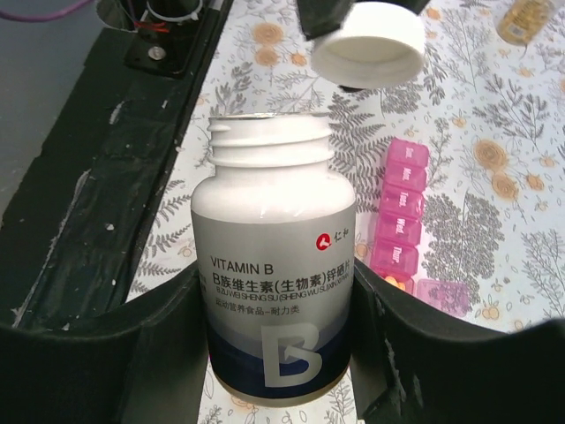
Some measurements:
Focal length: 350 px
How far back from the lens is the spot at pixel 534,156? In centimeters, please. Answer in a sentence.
The spot at pixel 534,156 sits about 39.3 centimetres away.
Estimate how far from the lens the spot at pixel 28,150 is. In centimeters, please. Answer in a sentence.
It's roughly 33.9 centimetres from the lens.
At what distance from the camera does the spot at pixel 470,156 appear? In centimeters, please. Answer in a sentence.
The spot at pixel 470,156 sits about 38.5 centimetres away.
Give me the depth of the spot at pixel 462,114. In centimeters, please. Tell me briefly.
Roughly 40.9 centimetres.
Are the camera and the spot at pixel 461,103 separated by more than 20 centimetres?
Yes
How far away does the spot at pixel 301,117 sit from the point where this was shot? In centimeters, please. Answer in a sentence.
It's roughly 8.7 centimetres from the lens.
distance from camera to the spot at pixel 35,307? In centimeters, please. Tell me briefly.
Maybe 28.2 centimetres.
